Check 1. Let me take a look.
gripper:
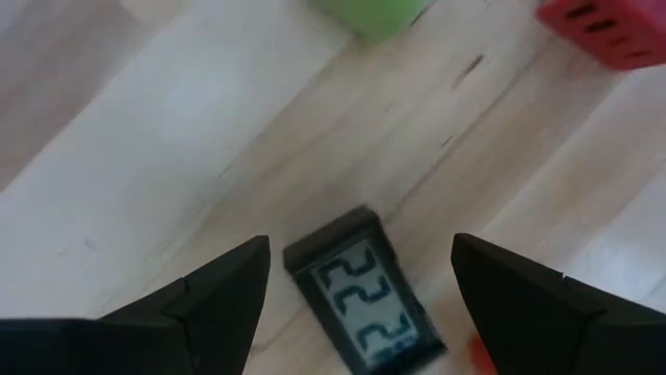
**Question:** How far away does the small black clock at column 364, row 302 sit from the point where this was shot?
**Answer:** About 4.7 inches

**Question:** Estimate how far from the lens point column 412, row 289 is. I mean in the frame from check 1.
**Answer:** About 4.9 inches

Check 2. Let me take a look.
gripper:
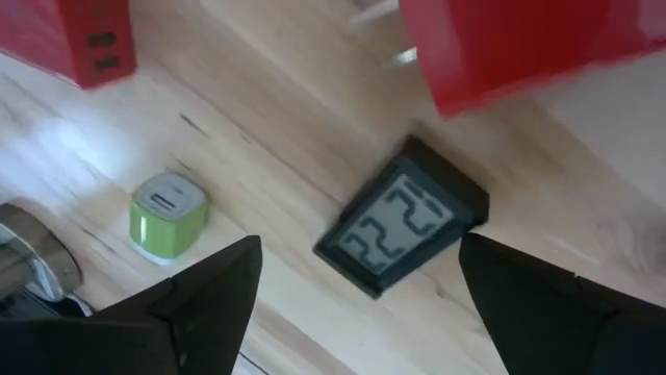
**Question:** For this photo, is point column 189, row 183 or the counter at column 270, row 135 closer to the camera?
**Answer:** The counter at column 270, row 135

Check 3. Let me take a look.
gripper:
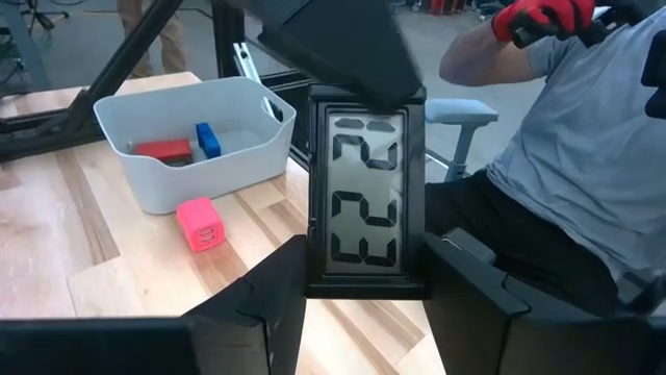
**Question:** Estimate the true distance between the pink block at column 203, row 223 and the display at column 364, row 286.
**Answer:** About 10.4 inches

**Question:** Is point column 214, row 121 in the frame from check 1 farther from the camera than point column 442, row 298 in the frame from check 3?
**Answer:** Yes

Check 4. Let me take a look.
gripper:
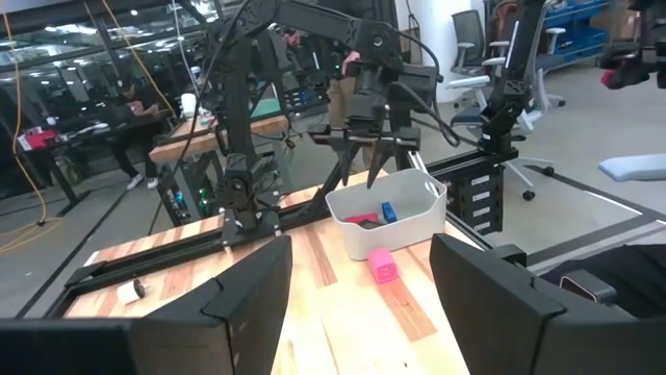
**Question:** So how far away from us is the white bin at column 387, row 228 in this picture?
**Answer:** About 22.2 inches

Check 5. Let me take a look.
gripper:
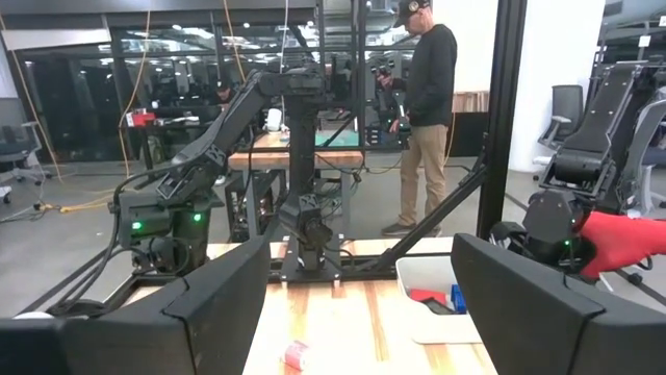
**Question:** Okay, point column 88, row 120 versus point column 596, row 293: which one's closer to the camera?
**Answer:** Point column 596, row 293

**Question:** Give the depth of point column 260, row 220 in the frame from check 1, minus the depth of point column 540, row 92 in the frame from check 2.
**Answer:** 1.1 inches

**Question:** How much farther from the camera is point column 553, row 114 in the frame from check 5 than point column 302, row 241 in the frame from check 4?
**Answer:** 123.8 inches

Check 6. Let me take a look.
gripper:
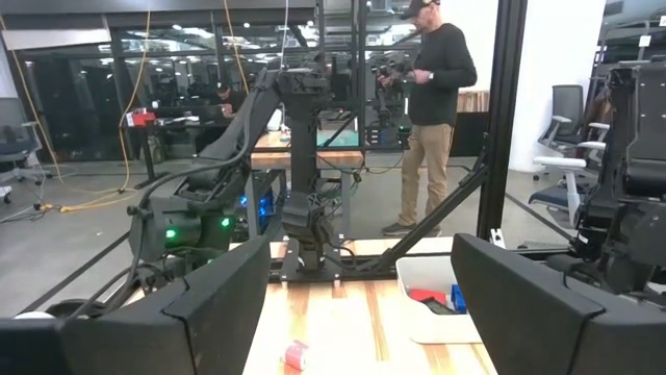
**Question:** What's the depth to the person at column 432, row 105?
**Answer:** About 86.4 inches

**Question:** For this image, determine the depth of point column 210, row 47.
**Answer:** About 166.7 inches

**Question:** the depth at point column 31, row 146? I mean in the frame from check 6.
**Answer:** About 175.5 inches

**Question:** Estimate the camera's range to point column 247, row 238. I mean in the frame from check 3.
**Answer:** About 14.1 inches

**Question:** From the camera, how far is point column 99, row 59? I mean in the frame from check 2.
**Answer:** About 5.1 inches

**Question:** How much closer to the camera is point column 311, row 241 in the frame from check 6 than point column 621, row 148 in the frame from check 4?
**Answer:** 76.6 inches

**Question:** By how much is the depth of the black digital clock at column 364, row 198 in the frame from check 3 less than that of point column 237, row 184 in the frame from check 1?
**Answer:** 0.8 inches

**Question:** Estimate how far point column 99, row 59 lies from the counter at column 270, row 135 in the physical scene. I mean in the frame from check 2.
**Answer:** About 2.8 inches

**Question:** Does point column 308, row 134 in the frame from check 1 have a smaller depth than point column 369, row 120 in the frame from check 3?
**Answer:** No

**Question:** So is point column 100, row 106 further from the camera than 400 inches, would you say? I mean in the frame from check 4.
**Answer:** No

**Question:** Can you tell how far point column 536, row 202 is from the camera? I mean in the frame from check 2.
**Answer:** About 4.4 inches

